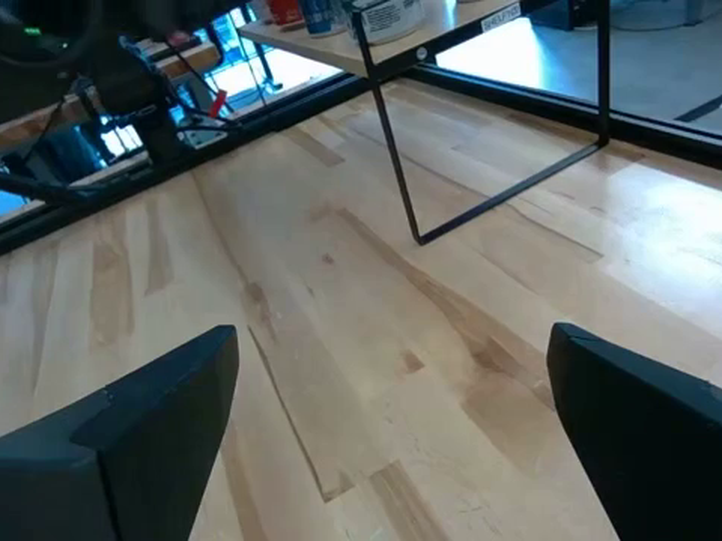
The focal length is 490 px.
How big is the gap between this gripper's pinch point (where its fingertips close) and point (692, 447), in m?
0.06

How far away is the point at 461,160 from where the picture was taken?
1.617 ft

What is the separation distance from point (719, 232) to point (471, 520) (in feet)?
0.82

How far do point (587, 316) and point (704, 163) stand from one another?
188mm

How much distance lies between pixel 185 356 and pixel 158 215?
57.1cm

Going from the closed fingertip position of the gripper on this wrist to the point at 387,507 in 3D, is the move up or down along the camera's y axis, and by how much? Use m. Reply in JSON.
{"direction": "down", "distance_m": 0.098}

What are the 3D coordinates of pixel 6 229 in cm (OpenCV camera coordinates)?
(-49.7, -5.8, 67.0)

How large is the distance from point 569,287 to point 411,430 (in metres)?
0.14

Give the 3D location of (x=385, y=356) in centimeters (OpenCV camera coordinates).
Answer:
(1.6, 5.6, 31.6)

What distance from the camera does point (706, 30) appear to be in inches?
77.28

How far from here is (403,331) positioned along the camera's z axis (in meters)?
0.33

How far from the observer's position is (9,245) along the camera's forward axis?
657mm

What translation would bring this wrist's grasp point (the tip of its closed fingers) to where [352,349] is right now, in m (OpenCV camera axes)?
(-0.015, 0.035, 0.221)

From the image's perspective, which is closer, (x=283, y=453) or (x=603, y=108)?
(x=283, y=453)

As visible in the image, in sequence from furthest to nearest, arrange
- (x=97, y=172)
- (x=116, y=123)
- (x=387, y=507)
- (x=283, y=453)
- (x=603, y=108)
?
(x=97, y=172)
(x=116, y=123)
(x=603, y=108)
(x=283, y=453)
(x=387, y=507)

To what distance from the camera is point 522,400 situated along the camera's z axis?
0.867ft

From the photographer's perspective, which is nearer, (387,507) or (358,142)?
(387,507)

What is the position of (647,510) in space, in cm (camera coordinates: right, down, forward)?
(4.9, 4.1, 8.3)

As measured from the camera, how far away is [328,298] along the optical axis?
379mm

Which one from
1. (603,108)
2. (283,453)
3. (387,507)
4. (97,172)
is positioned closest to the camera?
(387,507)

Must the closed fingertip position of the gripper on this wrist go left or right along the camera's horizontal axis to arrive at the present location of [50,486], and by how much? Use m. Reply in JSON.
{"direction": "left", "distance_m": 0.039}

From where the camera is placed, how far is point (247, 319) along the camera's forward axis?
387 mm

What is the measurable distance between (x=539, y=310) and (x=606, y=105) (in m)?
0.22

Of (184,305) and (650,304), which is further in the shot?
(184,305)

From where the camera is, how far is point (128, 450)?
6.0 centimetres

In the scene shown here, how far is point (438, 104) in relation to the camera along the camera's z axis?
2.044 ft

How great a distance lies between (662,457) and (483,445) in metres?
0.18
